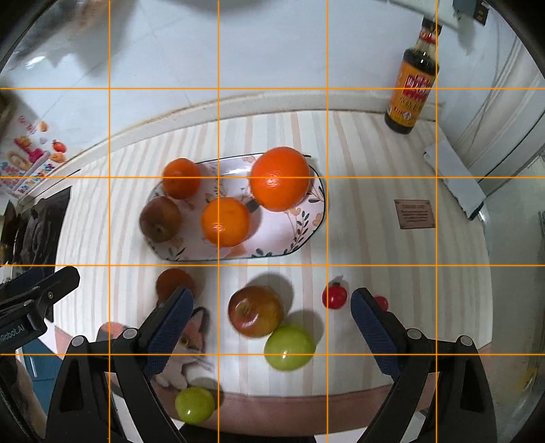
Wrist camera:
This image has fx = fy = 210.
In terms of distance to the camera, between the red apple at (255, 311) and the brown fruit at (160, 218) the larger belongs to the brown fruit.
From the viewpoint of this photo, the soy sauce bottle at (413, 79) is 20.5 centimeters away.
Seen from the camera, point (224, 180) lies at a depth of 31.5 centimeters.
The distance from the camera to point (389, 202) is 28.4 centimeters.
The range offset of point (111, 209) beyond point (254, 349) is 10.2 centimeters.
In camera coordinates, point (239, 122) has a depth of 36.6 centimeters.
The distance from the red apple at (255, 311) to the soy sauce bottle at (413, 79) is 39.7 centimeters.
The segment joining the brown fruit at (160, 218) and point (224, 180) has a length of 11.7 centimeters.
